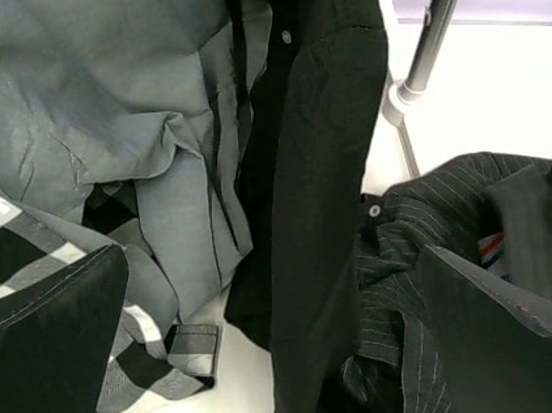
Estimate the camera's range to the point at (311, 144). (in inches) That's 8.3in.
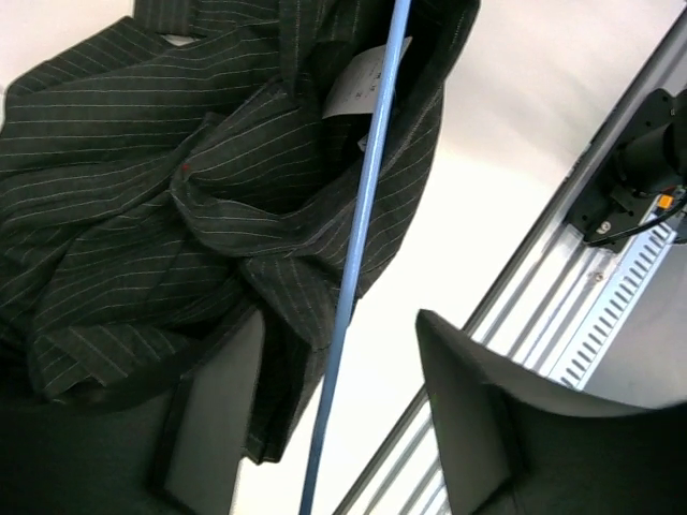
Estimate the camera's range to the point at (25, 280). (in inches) That's 12.2in.
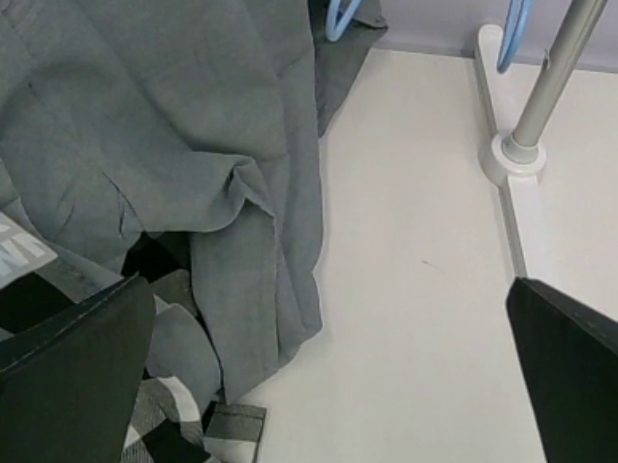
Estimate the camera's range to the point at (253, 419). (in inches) That's 17.8in.
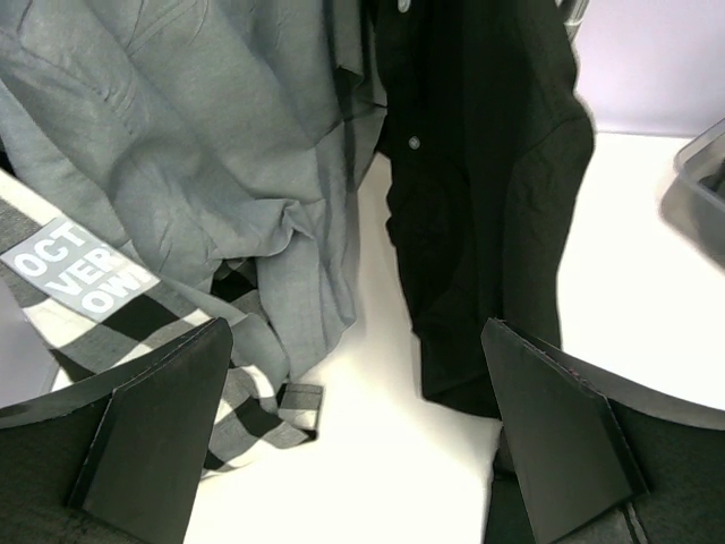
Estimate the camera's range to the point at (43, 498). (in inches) That's 2.5in.
